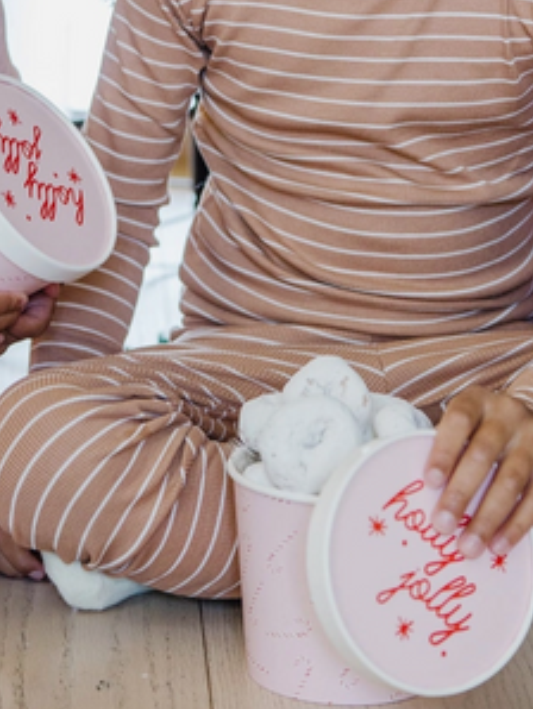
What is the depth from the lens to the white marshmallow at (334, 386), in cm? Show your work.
Opposite edges: (282, 389), (370, 428)
Real size across the view ≈ 5.0 cm
Size in the image = sqrt((370 - 282)^2 + (428 - 389)^2) = 96 px
Focal length ≈ 1830 px
Depth = focal length * real size / size in the image = 1830 * 5.0 / 96 = 95.3 cm
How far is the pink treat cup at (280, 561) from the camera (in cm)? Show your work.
Opposite edges: (236, 447), (354, 704)
Real size across the view ≈ 14.7 cm
Size in the image = sqrt((354 - 236)^2 + (704 - 447)^2) = 283 px
Depth = focal length * real size / size in the image = 1830 * 14.7 / 283 = 95.1 cm
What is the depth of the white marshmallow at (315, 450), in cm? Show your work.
Opposite edges: (340, 401), (271, 483)
Real size across the view ≈ 5.4 cm
Size in the image = sqrt((340 - 271)^2 + (483 - 401)^2) = 107 px
Depth = focal length * real size / size in the image = 1830 * 5.4 / 107 = 92.4 cm
